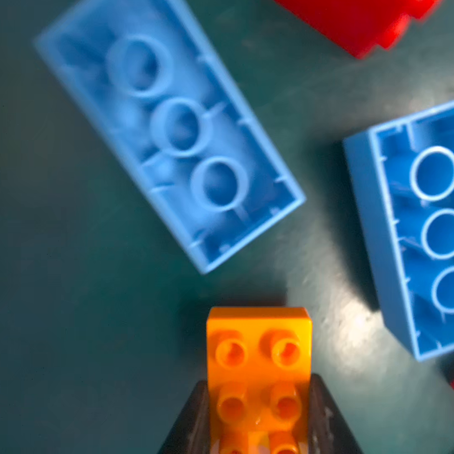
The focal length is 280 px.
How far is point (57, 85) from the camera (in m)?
0.086
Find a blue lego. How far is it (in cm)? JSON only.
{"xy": [132, 58], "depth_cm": 7.1}
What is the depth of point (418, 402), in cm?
11.3
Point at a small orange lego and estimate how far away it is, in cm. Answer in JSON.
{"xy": [259, 340], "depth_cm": 7.9}
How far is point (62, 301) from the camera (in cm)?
9.8
